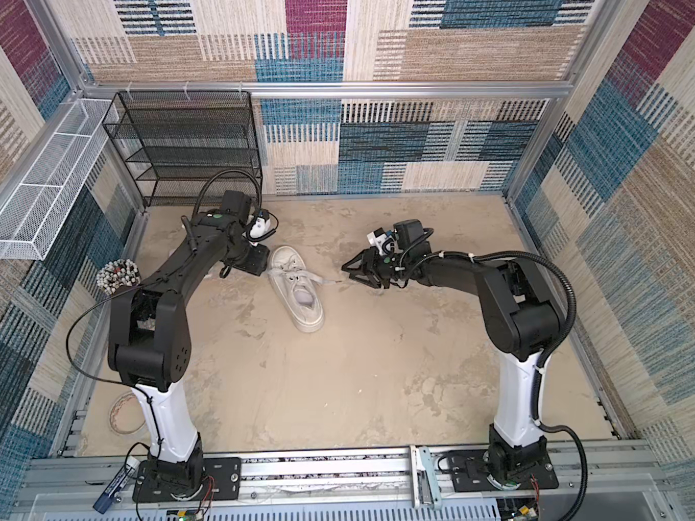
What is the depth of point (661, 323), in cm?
74.0
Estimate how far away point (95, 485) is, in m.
0.758
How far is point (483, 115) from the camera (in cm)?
105.6
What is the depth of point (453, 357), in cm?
90.3
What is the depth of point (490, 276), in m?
0.579
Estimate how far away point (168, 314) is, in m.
0.497
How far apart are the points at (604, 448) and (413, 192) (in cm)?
79.6
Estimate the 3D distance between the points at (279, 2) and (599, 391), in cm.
112.6
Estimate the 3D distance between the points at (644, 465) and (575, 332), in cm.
29.9
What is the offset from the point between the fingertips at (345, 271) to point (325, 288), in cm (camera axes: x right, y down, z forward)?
-5.0, 4.8, 3.9
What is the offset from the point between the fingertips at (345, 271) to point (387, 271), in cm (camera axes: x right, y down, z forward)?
8.9, -1.0, -8.8
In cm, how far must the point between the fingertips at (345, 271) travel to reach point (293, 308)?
16.5
